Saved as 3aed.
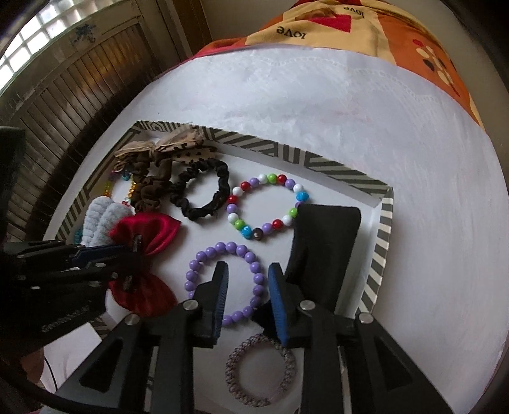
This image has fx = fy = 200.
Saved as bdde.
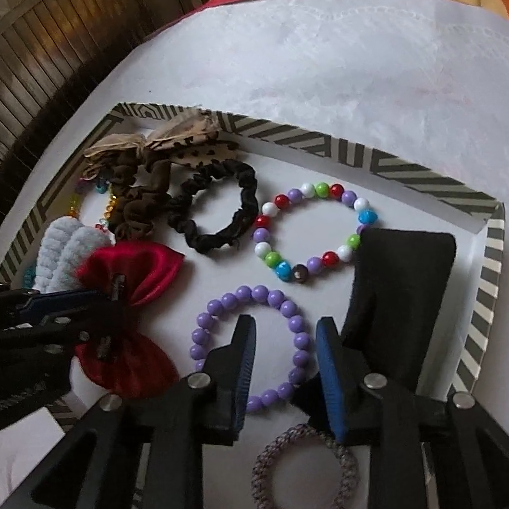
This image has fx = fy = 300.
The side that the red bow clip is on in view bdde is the left.
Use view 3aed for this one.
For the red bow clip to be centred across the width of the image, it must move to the right.
